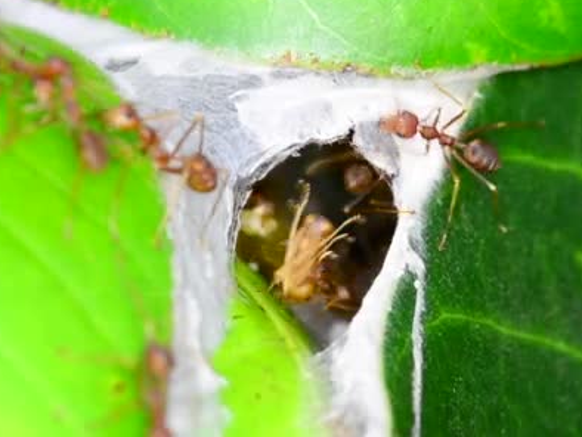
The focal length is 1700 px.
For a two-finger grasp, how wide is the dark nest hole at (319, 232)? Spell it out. ten millimetres
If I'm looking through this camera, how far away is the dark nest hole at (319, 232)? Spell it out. one hundred twelve millimetres
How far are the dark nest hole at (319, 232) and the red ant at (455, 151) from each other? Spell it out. thirteen millimetres
